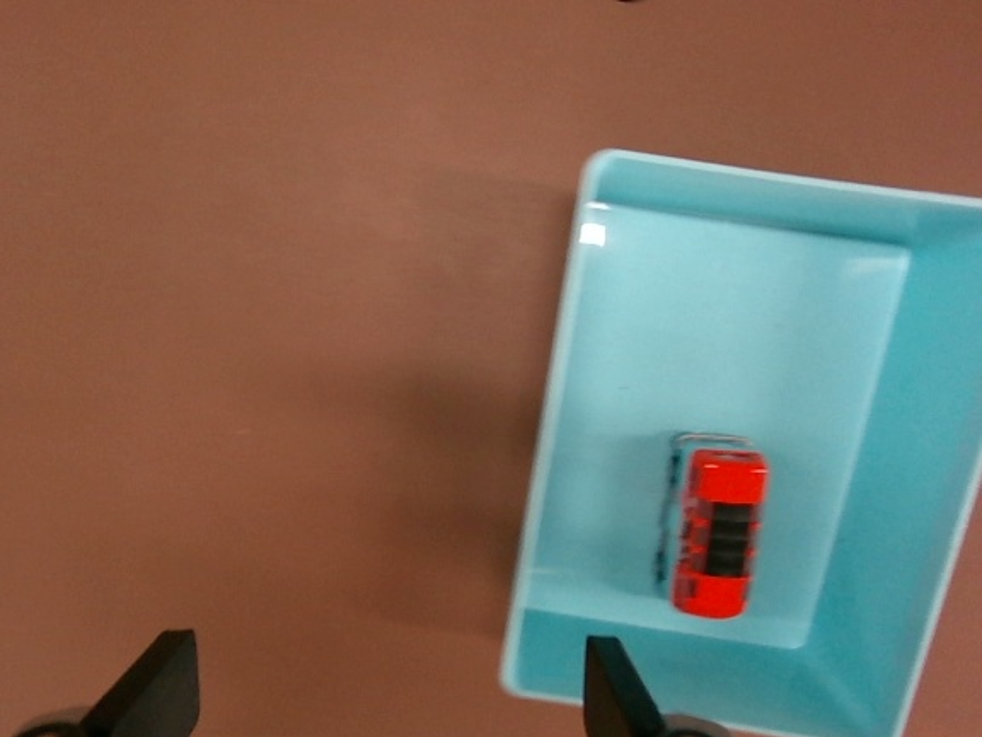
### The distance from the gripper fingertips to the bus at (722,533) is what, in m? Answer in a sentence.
The gap from the gripper tips to the bus at (722,533) is around 0.319m.

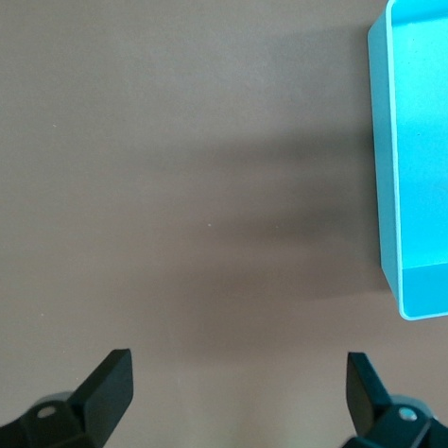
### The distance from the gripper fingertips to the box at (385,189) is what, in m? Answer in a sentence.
The gap from the gripper tips to the box at (385,189) is around 0.300m.

